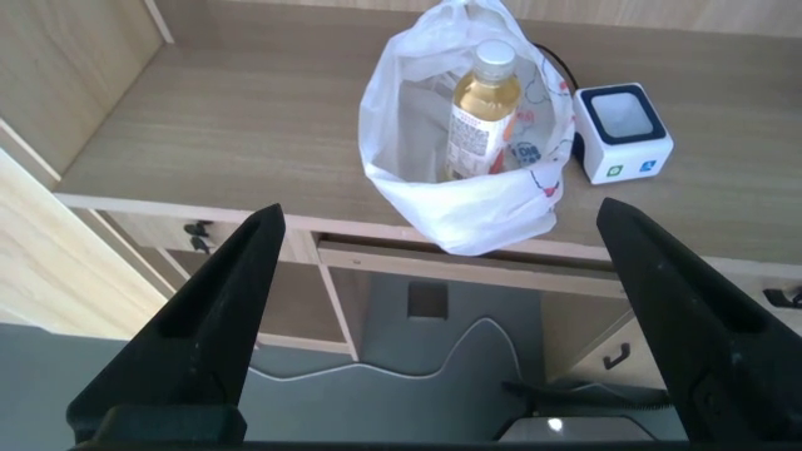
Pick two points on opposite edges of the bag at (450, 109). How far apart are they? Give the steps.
Actual span ≈ 31.3 cm
Endpoints: (392, 37), (548, 230)
Apparent span = √((548 - 392)² + (230 - 37)²) = 248 px
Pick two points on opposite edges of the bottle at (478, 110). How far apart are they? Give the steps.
Actual span ≈ 6.3 cm
Endpoints: (452, 106), (514, 116)
Apparent span = √((514 - 452)² + (116 - 106)²) = 63 px
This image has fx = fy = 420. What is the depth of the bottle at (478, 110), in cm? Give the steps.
Distance from the camera = focal length × actual span / apparent span = 420 × 6.3 / 63 = 42.0 cm
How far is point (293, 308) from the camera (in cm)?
105.2
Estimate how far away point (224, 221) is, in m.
0.51
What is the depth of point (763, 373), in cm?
7.1
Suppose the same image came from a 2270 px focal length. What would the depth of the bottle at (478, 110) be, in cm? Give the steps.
Distance from the camera = focal length × actual span / apparent span = 2270 × 6.3 / 63 = 227.0 cm
